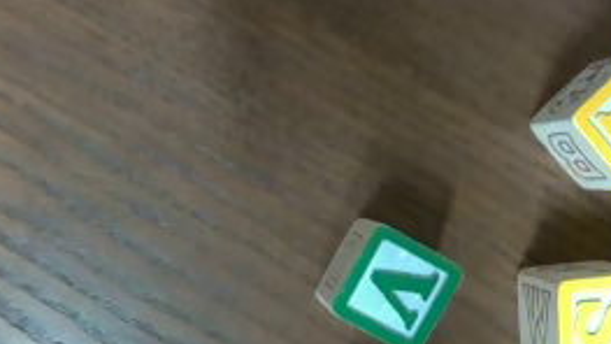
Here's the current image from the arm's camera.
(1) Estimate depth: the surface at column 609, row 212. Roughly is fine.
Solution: Estimated at 0.27 metres.
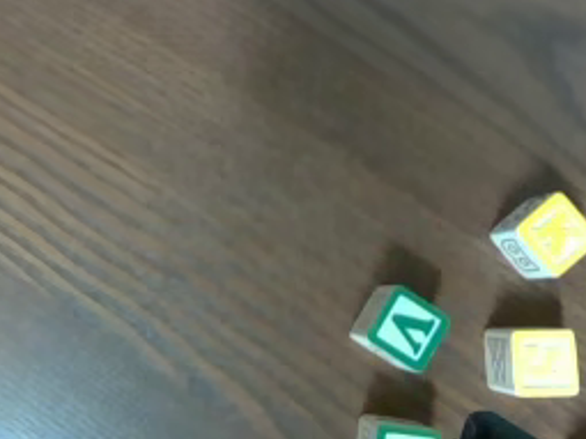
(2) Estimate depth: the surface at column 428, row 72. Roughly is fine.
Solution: Estimated at 0.41 metres.
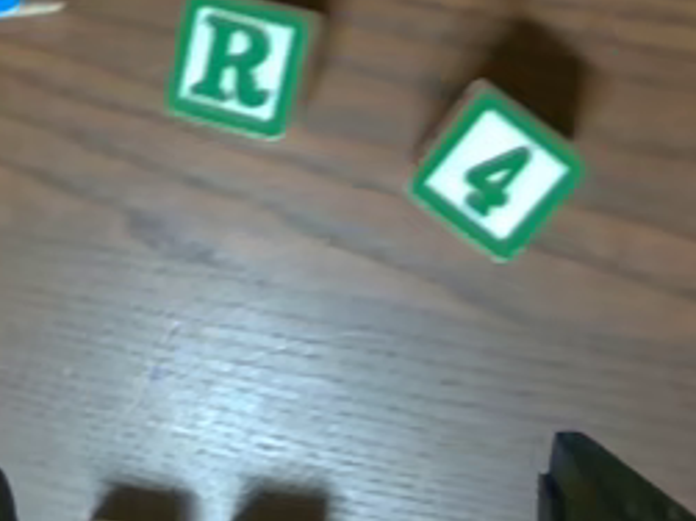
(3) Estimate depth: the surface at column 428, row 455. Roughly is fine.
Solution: Estimated at 0.26 metres.
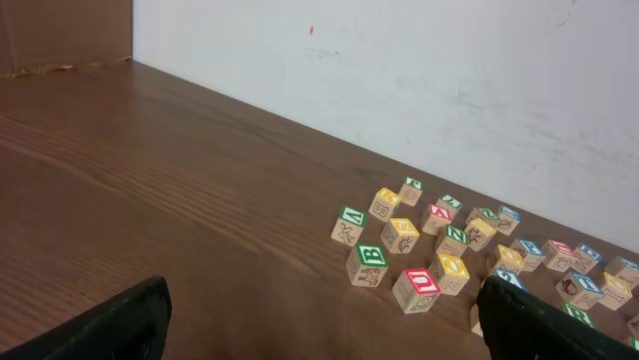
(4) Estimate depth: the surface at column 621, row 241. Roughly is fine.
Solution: Estimated at 0.59 metres.
